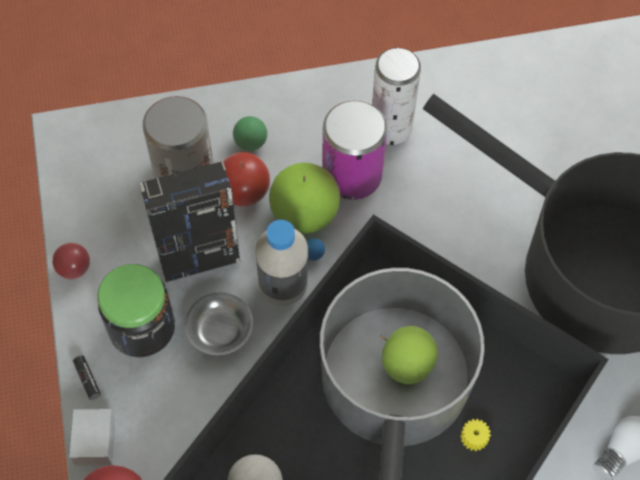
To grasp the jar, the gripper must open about 0.074 meters.
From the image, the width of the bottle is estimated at 0.056 meters.
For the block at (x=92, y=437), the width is 0.044 meters.
